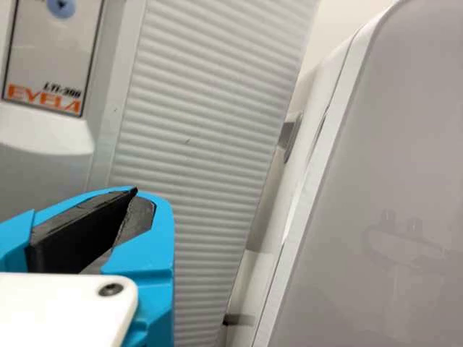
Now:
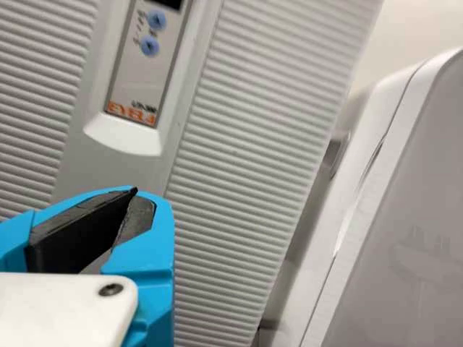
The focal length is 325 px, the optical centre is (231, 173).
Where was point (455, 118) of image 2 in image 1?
[397, 81]
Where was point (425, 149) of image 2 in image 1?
[365, 117]
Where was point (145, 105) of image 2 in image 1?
[64, 87]
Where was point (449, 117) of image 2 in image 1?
[390, 80]
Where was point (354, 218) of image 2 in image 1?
[300, 201]
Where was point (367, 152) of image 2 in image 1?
[313, 129]
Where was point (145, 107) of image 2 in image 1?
[64, 90]
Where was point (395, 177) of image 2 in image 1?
[335, 151]
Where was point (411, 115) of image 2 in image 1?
[350, 81]
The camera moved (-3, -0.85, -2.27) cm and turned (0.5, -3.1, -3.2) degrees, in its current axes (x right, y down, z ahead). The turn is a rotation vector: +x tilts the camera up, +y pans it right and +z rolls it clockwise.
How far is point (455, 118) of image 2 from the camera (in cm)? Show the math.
Match in image 1: (397, 81)
Lens distortion: small
Without the rotation = (397, 81) rotated by (-0.5, 3.1, 3.2) degrees = (424, 91)
Disparity in x = 424 − 455 = -31 px
Pixels from centre = 424 − 231 = 193 px
Depth = (focal length × move right − pixels from centre × move ahead) / disparity = (325 × (-3) − 193 × (-2.27)) / (-31) = (-975 − (-438.11)) / (-31) = -536.89 / (-31) = 17.3 cm
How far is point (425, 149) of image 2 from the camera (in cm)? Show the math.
Match in image 1: (365, 117)
Lens distortion: small
Without the rotation = (365, 117) rotated by (-0.5, 3.1, 3.2) degrees = (389, 127)
Disparity in x = 389 − 425 = -36 px
Pixels from centre = 389 − 231 = 158 px
Depth = (focal length × move right − pixels from centre × move ahead) / disparity = (325 × (-3) − 158 × (-2.27)) / (-36) = (-975 − (-358.66)) / (-36) = -616.34 / (-36) = 17.1 cm
